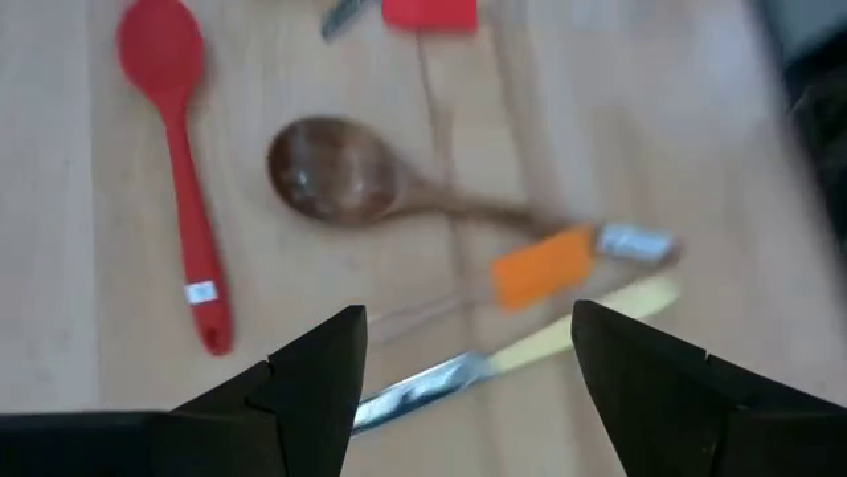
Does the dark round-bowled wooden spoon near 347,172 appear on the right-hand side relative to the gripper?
no
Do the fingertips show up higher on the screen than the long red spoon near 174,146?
no
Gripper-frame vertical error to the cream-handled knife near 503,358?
down by 3.1 inches
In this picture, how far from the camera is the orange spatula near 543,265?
9.2 inches
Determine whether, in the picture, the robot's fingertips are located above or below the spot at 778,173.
below
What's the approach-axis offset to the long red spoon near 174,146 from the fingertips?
5.2 inches
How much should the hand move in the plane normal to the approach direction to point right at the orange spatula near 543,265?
right by 2.1 inches; down by 1.4 inches
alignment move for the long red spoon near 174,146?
left by 5.7 inches; up by 1.0 inches
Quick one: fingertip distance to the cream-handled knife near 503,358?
4.9 inches
